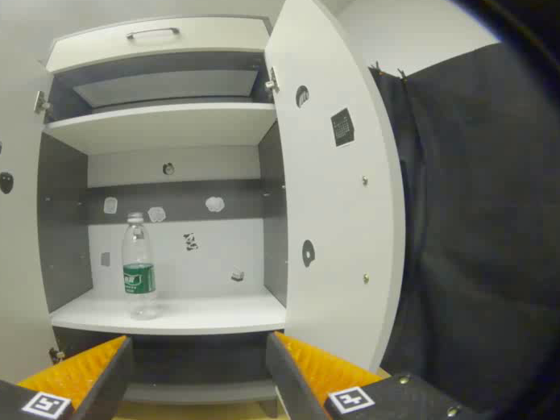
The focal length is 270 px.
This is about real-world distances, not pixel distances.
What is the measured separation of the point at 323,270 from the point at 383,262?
120 mm

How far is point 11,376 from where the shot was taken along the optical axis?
5.15 inches

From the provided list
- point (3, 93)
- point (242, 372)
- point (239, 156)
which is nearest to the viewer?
point (3, 93)

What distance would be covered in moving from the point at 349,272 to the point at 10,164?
49.7 cm

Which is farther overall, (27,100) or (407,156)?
(407,156)

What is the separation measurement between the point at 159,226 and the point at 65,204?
0.254 m

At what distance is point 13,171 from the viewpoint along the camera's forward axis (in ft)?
0.751

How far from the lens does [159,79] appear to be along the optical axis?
1.652ft

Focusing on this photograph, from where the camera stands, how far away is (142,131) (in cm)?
48.0

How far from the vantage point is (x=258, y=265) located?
0.687 m

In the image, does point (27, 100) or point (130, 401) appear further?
point (130, 401)

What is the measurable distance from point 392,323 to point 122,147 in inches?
26.97

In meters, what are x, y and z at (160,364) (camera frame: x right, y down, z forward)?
(-0.280, 0.464, 0.506)

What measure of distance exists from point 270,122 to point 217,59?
0.656 feet

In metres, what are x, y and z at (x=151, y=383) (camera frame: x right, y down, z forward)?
(-0.267, 0.472, 0.424)

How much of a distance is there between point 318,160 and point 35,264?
1.618 feet

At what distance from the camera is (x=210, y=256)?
0.646 m

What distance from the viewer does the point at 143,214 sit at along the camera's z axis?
597 mm

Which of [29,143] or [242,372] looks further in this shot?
[242,372]

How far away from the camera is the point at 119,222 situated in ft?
1.878

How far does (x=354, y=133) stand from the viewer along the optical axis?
24.9 centimetres

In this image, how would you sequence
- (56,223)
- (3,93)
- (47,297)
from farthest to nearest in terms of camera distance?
(56,223) → (47,297) → (3,93)

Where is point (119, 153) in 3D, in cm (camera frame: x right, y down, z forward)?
(-42.1, -18.8, 58.6)
